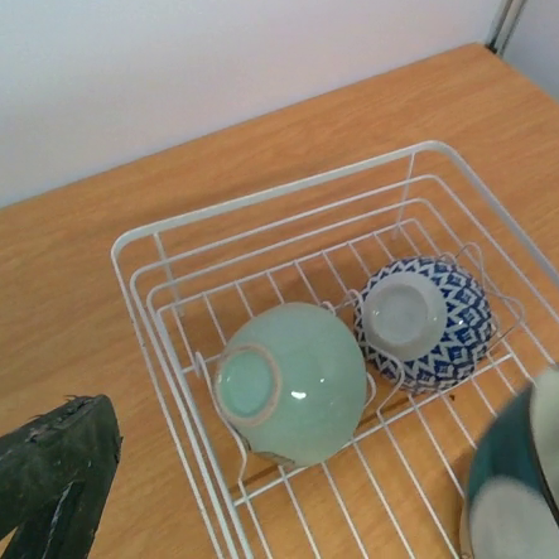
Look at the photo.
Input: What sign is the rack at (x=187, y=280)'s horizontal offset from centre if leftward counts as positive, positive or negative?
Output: positive
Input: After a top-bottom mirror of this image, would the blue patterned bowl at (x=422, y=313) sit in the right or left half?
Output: right
